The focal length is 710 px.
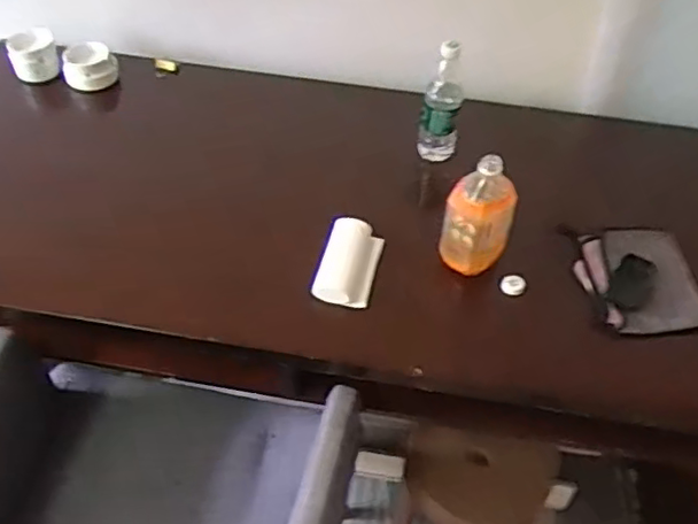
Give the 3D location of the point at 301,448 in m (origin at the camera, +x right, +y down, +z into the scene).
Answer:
(-0.084, 0.328, 1.245)

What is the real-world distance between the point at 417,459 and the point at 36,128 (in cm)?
99.5

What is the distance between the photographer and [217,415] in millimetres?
1314

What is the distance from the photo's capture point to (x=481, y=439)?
49.03 inches

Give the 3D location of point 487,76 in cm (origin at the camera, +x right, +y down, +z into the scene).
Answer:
(24.7, -33.1, 126.5)

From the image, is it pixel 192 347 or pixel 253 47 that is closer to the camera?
pixel 192 347

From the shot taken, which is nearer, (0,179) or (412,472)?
(412,472)

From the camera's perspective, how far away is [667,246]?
1.139 metres

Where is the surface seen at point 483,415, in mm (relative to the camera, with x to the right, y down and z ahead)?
(206, 234, 1082)

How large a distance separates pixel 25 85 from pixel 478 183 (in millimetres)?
946

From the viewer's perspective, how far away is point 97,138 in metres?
1.438

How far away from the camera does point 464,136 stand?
1357 mm

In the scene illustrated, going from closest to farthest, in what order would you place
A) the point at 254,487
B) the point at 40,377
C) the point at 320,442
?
the point at 320,442, the point at 254,487, the point at 40,377

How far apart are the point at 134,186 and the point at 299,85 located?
0.394 metres

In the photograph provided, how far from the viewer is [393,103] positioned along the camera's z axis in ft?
4.697

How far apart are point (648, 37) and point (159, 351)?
1.084 m

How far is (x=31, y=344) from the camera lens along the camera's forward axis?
117.9 centimetres

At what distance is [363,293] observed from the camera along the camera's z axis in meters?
1.092

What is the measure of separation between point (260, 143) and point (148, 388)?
0.522 metres

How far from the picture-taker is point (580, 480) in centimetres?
166.9

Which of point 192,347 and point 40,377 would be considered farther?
point 40,377

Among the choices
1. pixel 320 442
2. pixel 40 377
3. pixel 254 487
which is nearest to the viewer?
pixel 320 442

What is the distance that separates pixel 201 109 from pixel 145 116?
11.4 cm
